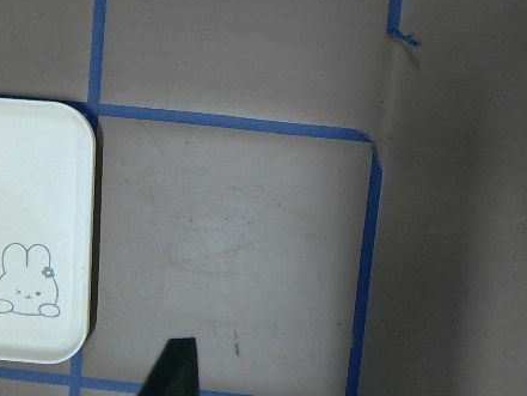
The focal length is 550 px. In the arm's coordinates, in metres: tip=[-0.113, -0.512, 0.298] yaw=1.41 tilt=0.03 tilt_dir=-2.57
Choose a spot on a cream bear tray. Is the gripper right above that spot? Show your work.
Cream bear tray: at (19, 171)
Where the gripper would land: (352, 188)
Gap right in the picture ≈ -0.280 m
Gap up in the picture ≈ 0.014 m
Picture right, in the arm's axes = (cos(yaw), sin(yaw)) = (cos(1.41), sin(1.41)) = (0.160, 0.987)
Picture up, in the arm's axes = (-sin(yaw), cos(yaw)) = (-0.987, 0.160)
Move = gap right * picture right + gap up * picture up = -0.280 * (0.160, 0.987) + 0.014 * (-0.987, 0.160) = (-0.059, -0.274) m
Target = tip + move = (-0.113, -0.512) + (-0.059, -0.274) = (-0.172, -0.786) m
Length of the move = sqrt((-0.059)^2 + (-0.274)^2) = 0.280 m
Lined up (within 0.02 m)? 0.280 >= 0.02, so no
